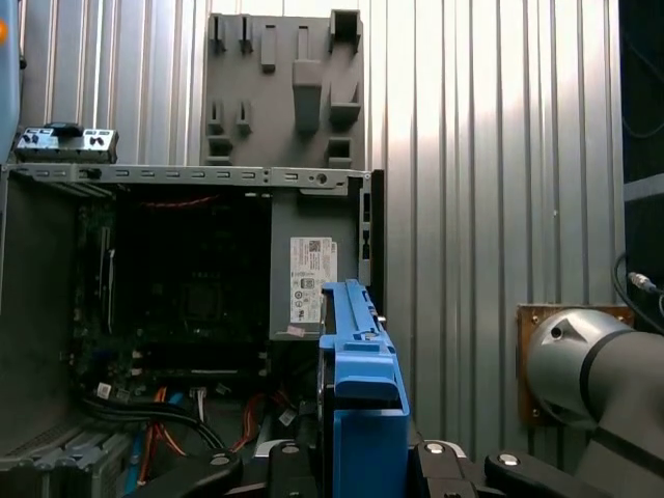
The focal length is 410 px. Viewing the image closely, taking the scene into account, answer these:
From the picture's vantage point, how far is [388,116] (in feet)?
1.809

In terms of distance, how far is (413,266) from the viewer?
540mm

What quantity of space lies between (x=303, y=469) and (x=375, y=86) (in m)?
0.538

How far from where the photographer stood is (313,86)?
0.402m

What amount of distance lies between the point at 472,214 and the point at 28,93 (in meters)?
0.603

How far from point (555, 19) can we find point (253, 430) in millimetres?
676

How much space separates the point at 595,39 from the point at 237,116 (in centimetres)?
51.2

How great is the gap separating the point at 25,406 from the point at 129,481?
0.132m

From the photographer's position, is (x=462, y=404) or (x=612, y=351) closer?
(x=612, y=351)

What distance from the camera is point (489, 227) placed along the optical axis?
1.796 ft

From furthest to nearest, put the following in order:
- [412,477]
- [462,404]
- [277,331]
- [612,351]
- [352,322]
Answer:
[462,404] → [612,351] → [277,331] → [352,322] → [412,477]

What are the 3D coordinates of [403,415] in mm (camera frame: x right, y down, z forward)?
(19, 43, 110)

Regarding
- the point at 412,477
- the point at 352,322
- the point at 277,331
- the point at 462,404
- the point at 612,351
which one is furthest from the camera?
the point at 462,404

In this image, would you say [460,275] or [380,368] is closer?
[380,368]

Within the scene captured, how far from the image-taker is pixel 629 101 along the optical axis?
1.435m

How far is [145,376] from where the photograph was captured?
484 millimetres

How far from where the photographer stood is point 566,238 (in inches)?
21.75

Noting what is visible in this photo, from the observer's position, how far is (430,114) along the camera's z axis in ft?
1.819

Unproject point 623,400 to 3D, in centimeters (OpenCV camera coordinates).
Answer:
(28.6, 14.4, 40.0)

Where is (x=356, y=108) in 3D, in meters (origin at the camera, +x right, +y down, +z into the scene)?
(0.030, -0.181, 0.508)

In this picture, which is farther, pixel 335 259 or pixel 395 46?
pixel 395 46

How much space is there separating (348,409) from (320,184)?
276 mm

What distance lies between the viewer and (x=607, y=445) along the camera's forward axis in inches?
15.77
